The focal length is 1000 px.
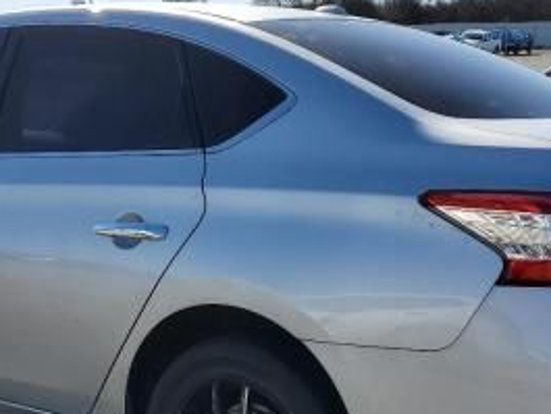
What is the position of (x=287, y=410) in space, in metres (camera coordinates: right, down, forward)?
(0.03, 0.56, 2.71)

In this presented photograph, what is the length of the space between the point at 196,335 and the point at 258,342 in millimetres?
262

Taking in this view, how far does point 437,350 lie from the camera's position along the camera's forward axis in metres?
2.46

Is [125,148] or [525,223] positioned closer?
[525,223]

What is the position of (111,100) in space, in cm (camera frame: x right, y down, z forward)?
(-54, -34, 326)

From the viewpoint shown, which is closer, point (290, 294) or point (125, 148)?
point (290, 294)

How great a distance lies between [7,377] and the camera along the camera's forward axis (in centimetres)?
335

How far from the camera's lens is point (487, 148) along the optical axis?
2553 mm

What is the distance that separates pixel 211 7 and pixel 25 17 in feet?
2.28

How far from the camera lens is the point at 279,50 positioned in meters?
3.01

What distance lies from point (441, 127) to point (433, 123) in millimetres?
31

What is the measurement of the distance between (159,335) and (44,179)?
68 centimetres

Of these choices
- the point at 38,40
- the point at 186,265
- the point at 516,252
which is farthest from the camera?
the point at 38,40

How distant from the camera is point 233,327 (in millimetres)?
2847

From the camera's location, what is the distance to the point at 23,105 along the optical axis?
11.4ft

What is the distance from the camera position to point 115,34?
10.9 feet

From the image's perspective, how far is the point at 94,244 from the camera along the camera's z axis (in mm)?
3033

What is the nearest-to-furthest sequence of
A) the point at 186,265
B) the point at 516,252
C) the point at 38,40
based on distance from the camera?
the point at 516,252 < the point at 186,265 < the point at 38,40

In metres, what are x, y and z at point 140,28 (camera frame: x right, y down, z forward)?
(-0.44, -0.58, 3.28)

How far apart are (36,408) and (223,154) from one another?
3.76 ft

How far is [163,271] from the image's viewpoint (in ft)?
9.42

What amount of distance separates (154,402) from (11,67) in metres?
1.35

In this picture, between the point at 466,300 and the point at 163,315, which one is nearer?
the point at 466,300
